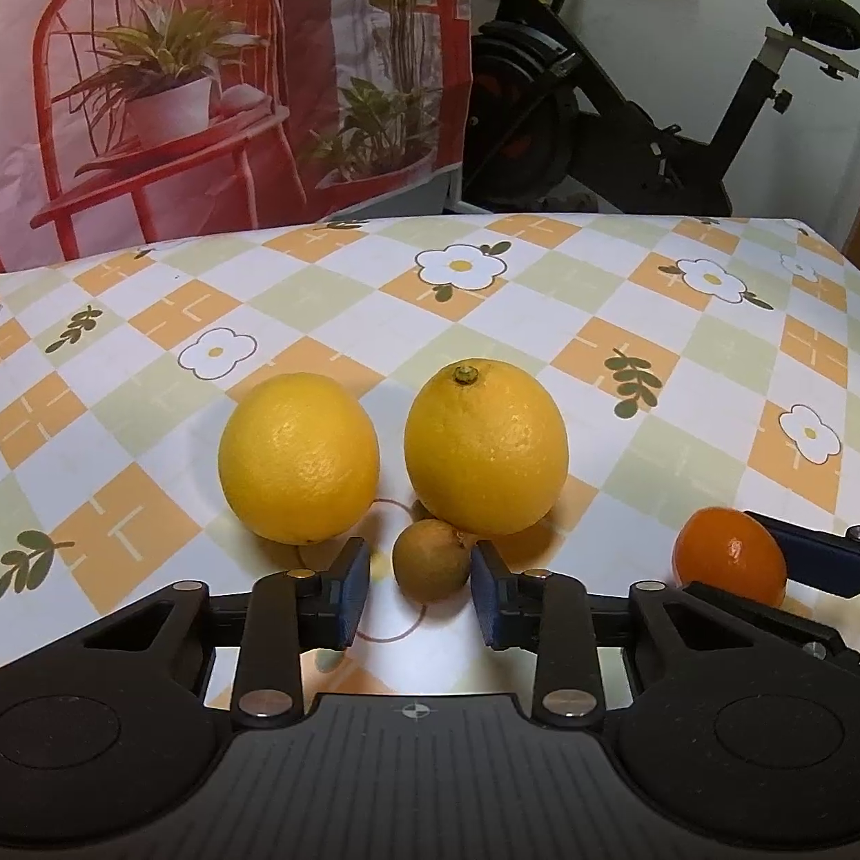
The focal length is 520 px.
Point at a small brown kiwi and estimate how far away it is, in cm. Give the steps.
Position in the image: (431, 560)
Edge pixels: (410, 599), (452, 526)
Apparent size = sqrt((452 - 410)^2 + (599 - 526)^2) = 84 px
Physical size ≈ 2.7 cm
Depth = focal length * physical size / apparent size = 520 * 2.7 / 84 = 16.7 cm
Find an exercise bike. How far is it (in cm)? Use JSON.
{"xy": [635, 122], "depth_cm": 82.2}
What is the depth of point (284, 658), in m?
0.07
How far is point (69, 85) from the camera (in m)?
0.43
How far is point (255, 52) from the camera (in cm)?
60.9
